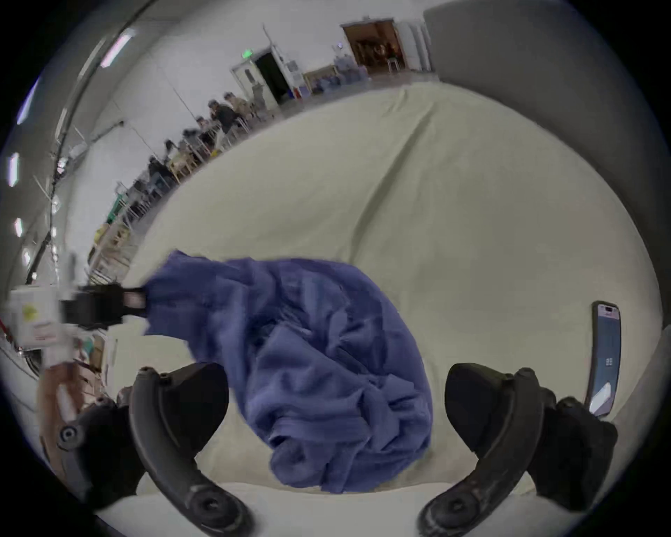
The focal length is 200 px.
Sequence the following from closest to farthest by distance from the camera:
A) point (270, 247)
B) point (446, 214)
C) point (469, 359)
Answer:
point (469, 359), point (446, 214), point (270, 247)

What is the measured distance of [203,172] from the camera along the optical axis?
99.1 centimetres

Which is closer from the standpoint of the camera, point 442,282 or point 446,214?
point 442,282

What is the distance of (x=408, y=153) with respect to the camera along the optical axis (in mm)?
352

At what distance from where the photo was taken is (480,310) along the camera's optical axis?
0.168 m

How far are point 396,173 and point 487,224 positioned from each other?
7.26 inches

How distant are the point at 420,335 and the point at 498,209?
216 mm

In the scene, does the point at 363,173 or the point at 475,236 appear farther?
the point at 363,173

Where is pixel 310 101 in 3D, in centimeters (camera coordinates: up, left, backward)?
(426.5, 62.7, -386.5)

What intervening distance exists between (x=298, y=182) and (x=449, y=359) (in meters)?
0.433

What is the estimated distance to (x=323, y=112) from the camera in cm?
76.2

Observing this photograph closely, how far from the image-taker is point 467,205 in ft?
0.782

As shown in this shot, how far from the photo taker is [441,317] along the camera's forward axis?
7.11 inches

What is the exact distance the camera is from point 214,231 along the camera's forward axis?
1.474 feet

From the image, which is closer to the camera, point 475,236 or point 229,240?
point 475,236

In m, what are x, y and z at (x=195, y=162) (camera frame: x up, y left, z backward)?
(2.887, 3.801, -4.014)

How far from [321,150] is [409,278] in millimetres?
449

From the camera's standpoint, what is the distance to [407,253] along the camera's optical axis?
0.235m

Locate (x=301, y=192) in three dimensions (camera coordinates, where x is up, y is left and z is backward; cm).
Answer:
(15.9, 7.0, -39.2)

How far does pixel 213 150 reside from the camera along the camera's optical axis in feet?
11.943

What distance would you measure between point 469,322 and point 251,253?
346mm

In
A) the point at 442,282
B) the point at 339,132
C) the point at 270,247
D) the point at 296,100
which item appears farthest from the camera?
the point at 296,100

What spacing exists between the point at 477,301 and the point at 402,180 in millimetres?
234
